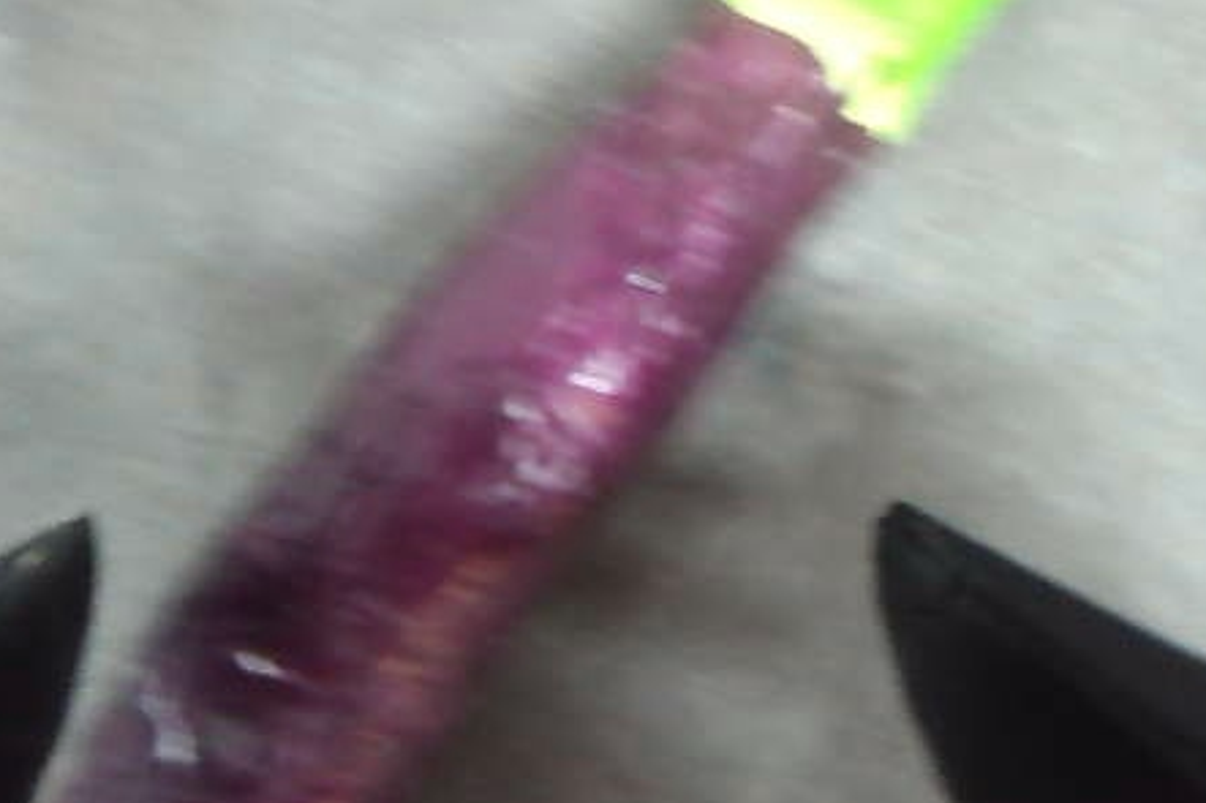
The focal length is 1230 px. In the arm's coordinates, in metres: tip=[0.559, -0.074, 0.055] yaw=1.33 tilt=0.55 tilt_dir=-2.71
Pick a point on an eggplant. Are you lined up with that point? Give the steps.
Eggplant: pixel (232, 796)
Going straight down, the gripper lands at: (514, 540)
Gap right in the image ~ -0.029 m
Gap up in the image ~ -0.028 m
Image right, in the arm's axes = (cos(yaw), sin(yaw)) = (cos(1.33), sin(1.33)) = (0.238, 0.971)
Image up, in the arm's axes = (-sin(yaw), cos(yaw)) = (-0.971, 0.238)
Move = gap right * image right + gap up * image up = -0.029 * (0.238, 0.971) + (-0.028) * (-0.971, 0.238) = (0.020, -0.035) m
New position = tip + move = (0.559, -0.074) + (0.020, -0.035) = (0.579, -0.109) m
Length of the move = sqrt(0.020**2 + (-0.035)**2) = 0.040 m
Lined up (within 0.02 m)? 0.040 >= 0.02, so no
